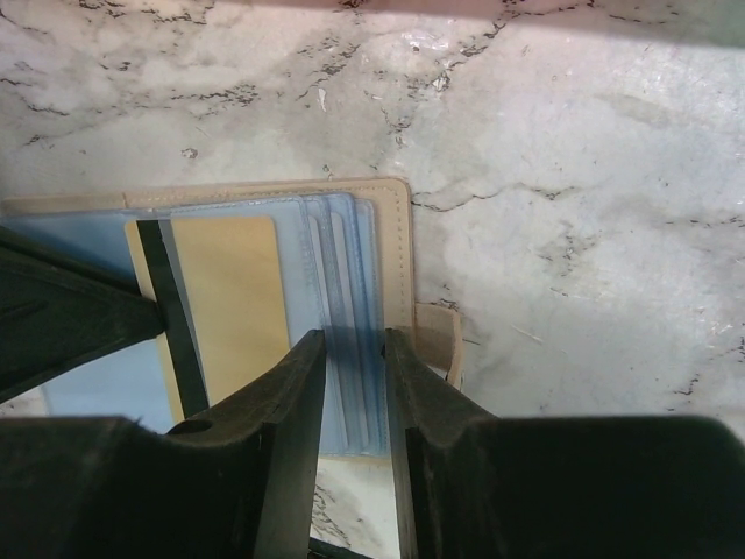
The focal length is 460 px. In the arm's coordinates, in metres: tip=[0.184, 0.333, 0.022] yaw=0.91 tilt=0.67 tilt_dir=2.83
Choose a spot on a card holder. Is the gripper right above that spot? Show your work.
Card holder: pixel (392, 233)
Spot straight below the gripper: (360, 338)
Gap right in the picture ≈ 0.011 m
Gap up in the picture ≈ 0.035 m
Picture right, in the arm's axes = (cos(yaw), sin(yaw)) = (cos(0.91), sin(0.91)) = (0.614, 0.790)
Picture up, in the arm's axes = (-sin(yaw), cos(yaw)) = (-0.790, 0.614)
Move = gap right * picture right + gap up * picture up = 0.011 * (0.614, 0.790) + 0.035 * (-0.790, 0.614) = (-0.021, 0.030) m
Target = tip + move = (0.184, 0.333) + (-0.021, 0.030) = (0.163, 0.363) m
Distance to move = sqrt((-0.021)^2 + 0.030^2) = 0.037 m
Lined up (within 0.02 m)? 0.037 >= 0.02, so no
